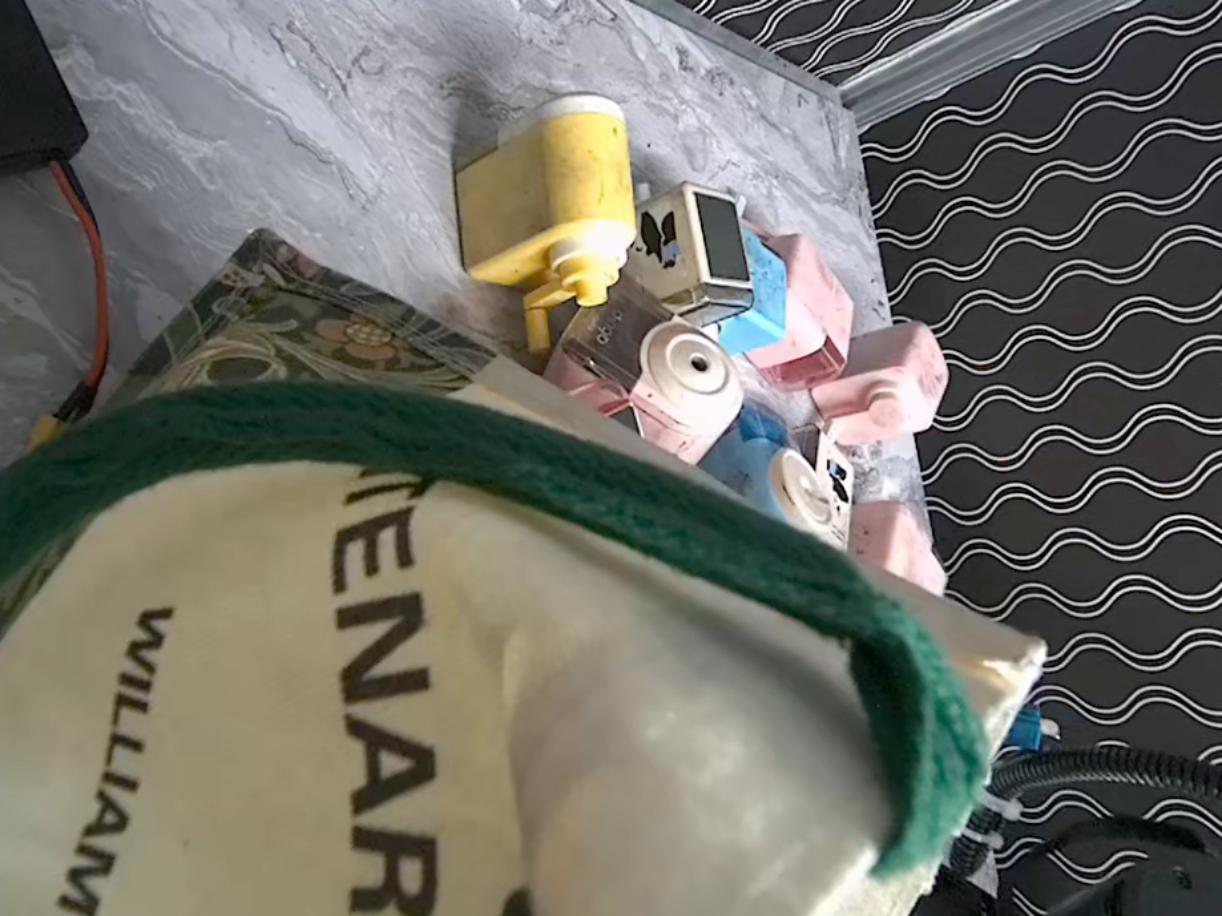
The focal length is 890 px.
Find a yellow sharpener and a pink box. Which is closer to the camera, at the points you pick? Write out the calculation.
Yellow sharpener: at (545, 209), depth ≈ 40.4 cm
Pink box: at (883, 398), depth ≈ 63.1 cm
Compare the depths: 40.4 < 63.1
Closer to the camera: yellow sharpener
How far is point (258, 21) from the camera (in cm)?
37.7
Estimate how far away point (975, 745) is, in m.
0.09
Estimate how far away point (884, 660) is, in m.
0.09
